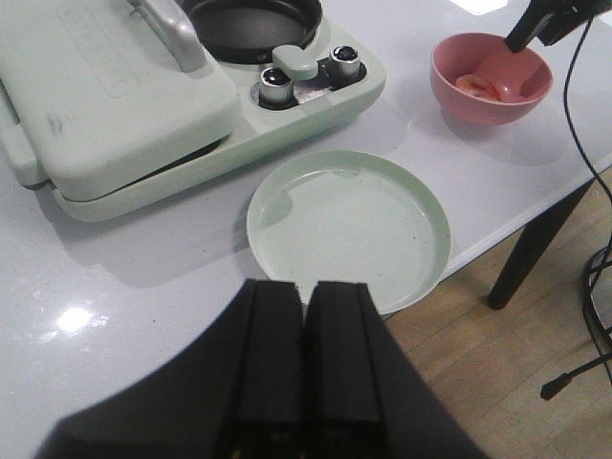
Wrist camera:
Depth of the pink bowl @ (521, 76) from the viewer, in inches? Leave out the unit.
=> 22.1
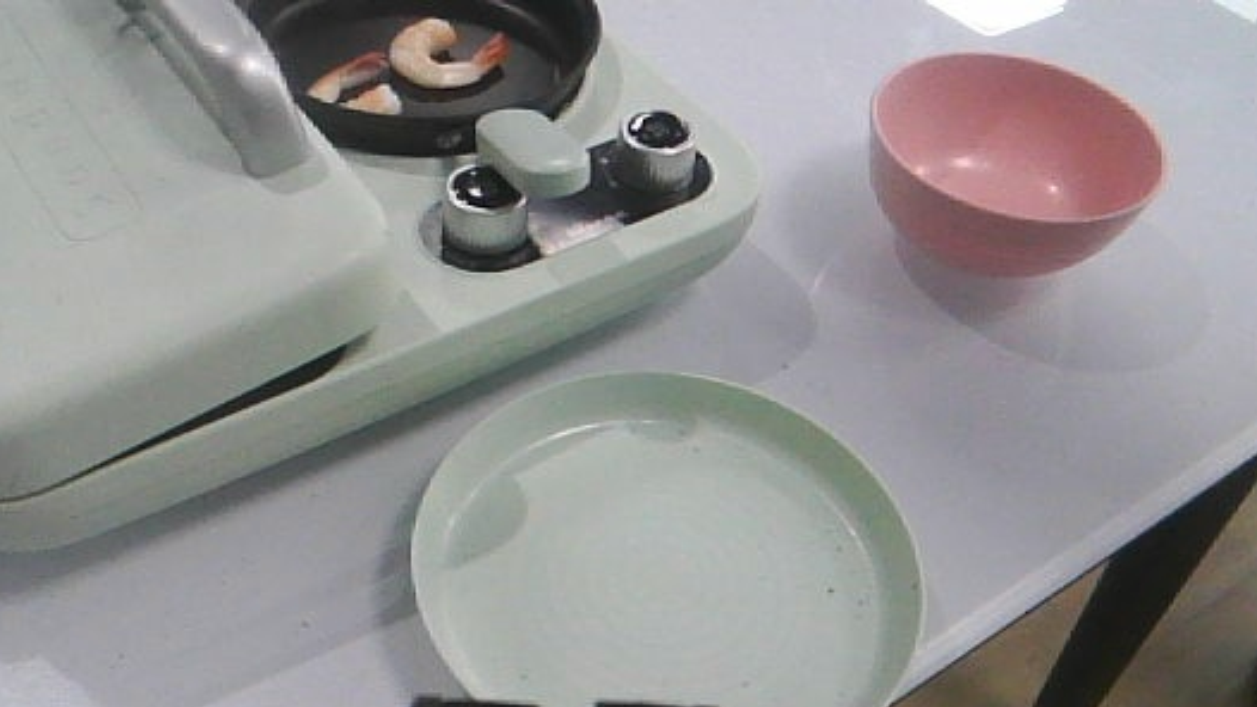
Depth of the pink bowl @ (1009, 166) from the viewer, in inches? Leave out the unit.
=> 23.0
